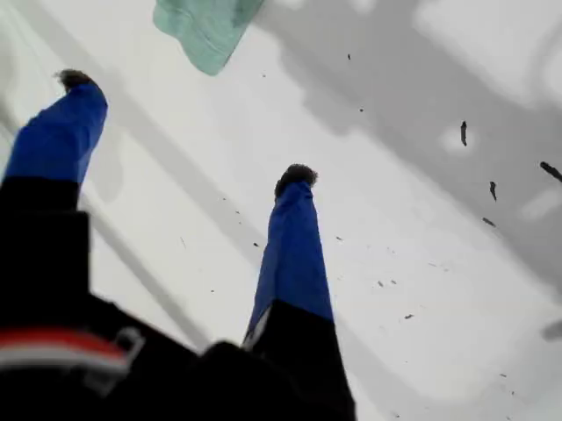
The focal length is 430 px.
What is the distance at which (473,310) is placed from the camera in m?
0.21

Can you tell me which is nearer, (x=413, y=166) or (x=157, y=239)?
(x=413, y=166)

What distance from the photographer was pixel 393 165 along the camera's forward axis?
196 mm

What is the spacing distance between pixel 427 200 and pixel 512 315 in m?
0.07

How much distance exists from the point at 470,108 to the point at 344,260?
0.344 feet

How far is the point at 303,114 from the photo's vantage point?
0.680 feet

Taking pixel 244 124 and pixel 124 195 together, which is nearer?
pixel 244 124

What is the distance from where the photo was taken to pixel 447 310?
220 millimetres

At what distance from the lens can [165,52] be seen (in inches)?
9.27

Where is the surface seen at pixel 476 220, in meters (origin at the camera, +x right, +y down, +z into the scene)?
(0.086, 0.004, 0.189)

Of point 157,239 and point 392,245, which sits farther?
point 157,239

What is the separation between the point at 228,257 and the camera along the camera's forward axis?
0.959 ft

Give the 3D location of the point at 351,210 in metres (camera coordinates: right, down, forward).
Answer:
(0.037, 0.000, 0.220)

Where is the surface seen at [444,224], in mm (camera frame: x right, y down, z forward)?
(76, 6, 198)

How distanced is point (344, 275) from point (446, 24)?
138mm

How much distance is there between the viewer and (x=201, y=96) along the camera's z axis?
23.5 cm

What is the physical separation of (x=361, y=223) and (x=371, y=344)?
8.6 centimetres

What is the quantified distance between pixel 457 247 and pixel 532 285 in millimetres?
34

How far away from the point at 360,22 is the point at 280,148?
0.07 m

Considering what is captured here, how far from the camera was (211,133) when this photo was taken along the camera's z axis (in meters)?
0.24

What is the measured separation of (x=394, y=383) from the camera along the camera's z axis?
0.27 meters
